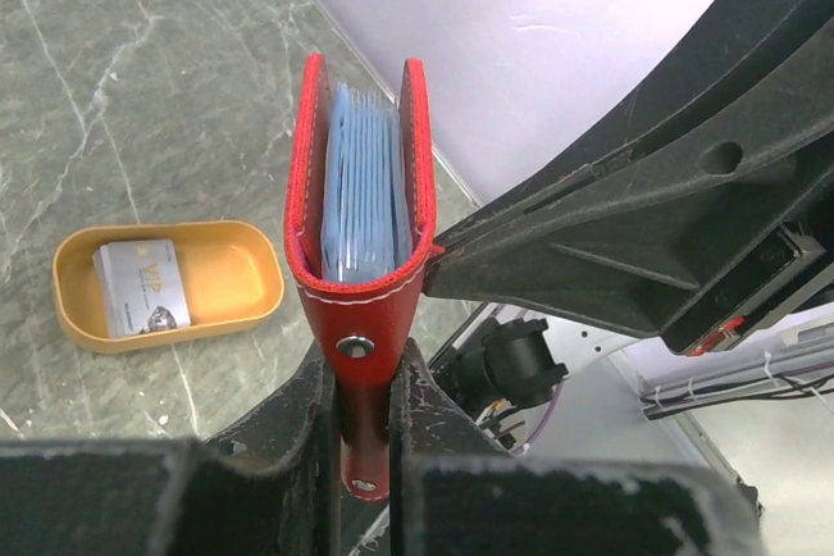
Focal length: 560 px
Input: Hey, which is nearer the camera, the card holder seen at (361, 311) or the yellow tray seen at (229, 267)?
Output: the card holder
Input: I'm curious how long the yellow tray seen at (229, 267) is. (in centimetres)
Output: roughly 19.3 centimetres
